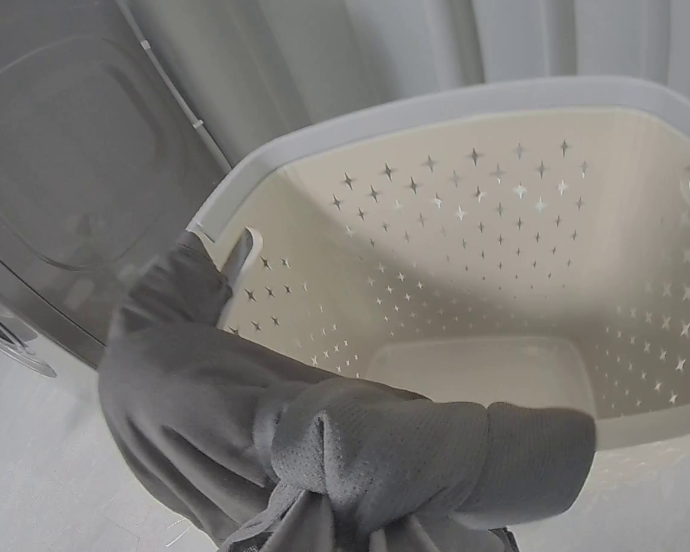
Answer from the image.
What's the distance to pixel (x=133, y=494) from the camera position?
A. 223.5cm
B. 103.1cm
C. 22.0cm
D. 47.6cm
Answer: D.
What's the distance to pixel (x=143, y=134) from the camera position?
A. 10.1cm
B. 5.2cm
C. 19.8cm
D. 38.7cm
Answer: D.
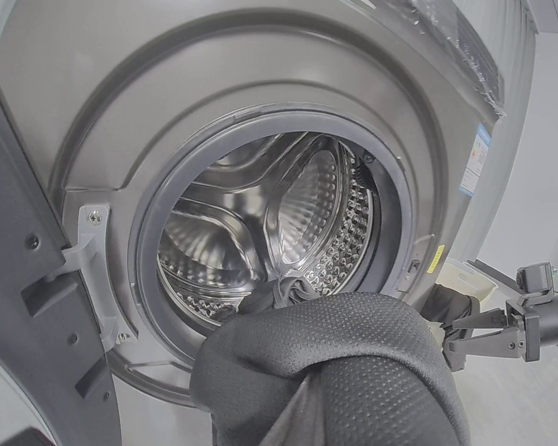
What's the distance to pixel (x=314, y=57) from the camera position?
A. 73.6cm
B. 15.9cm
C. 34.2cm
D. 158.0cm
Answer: B.
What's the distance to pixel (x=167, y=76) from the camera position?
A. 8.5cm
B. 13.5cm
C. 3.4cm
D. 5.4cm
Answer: B.
